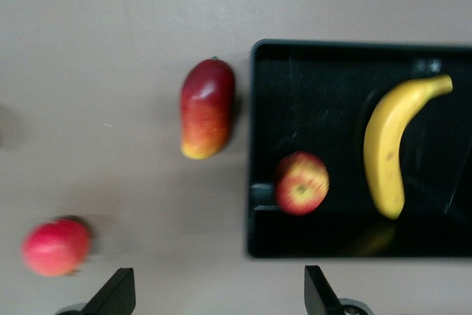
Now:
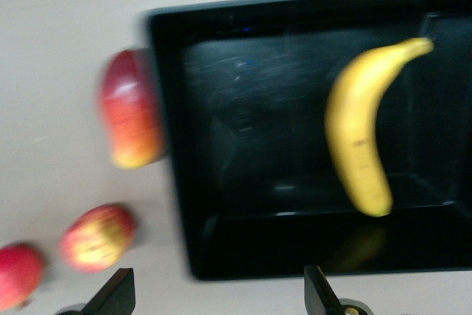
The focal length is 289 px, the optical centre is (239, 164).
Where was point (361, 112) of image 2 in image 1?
[395, 131]
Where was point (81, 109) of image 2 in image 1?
[155, 103]
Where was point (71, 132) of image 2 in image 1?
[142, 122]
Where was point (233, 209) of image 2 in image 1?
[272, 201]
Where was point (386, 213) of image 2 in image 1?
[399, 214]
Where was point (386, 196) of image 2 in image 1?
[402, 200]
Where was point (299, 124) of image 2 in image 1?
[339, 135]
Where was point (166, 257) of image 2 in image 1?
[206, 238]
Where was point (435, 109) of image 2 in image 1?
[448, 133]
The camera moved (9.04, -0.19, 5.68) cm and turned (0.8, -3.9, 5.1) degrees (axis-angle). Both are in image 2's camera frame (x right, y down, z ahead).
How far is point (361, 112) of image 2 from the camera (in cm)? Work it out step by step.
In image 1: (395, 131)
Lens distortion: small
With the camera's turn undone = (395, 131) rotated by (-0.8, 3.9, -5.1) degrees = (417, 119)
Disparity in x = 417 - 361 = 56 px
Pixels from centre = 417 - 239 = 178 px
Depth = (focal length * move right - pixels from centre * move ahead) / disparity = (289 * 9.04 - 178 * 5.68) / 56 = (2612.56 - 1011.04) / 56 = 1601.52 / 56 = 28.6 cm
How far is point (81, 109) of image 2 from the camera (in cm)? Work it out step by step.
In image 1: (155, 103)
Lens distortion: small
With the camera's turn undone = (155, 103) rotated by (-0.8, 3.9, -5.1) degrees = (171, 115)
Disparity in x = 171 - 81 = 90 px
Pixels from centre = 171 - 239 = -68 px
Depth = (focal length * move right - pixels from centre * move ahead) / disparity = (289 * 9.04 - (-68) * 5.68) / 90 = (2612.56 - (-386.24)) / 90 = 2998.8 / 90 = 33.3 cm
